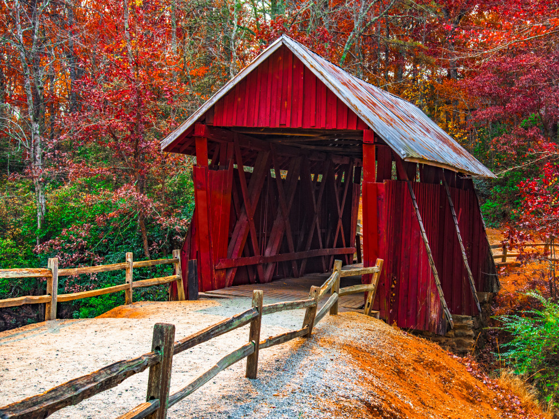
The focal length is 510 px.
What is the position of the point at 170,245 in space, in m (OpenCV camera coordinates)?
(-3.33, 1.10, 15.62)

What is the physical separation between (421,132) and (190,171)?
28.7 ft

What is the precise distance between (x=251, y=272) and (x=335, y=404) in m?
7.00

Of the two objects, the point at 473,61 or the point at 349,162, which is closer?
the point at 349,162

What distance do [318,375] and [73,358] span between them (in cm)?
275

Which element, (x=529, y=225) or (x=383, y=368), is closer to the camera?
(x=383, y=368)

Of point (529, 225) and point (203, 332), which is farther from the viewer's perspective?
point (529, 225)

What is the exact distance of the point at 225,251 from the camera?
34.4 feet

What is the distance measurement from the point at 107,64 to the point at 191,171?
445 centimetres

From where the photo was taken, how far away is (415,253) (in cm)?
879

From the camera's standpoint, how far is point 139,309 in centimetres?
914

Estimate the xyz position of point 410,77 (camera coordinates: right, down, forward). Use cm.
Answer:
(639, -646, 2517)

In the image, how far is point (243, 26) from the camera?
71.3 feet

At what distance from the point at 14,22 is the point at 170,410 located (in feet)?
54.2

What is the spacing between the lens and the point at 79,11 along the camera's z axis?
2645 centimetres

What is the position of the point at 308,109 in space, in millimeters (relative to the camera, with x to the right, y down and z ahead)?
(510, -1776, 9131)

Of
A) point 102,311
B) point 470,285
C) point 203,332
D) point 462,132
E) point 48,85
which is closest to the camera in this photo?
point 203,332

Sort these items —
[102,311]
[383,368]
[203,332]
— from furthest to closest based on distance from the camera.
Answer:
[102,311]
[383,368]
[203,332]

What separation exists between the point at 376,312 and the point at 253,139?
15.6ft

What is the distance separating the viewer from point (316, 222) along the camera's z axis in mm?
13785

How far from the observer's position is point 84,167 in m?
14.7

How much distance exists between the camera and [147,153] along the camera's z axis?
50.0ft

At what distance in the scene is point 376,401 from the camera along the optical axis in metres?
5.15
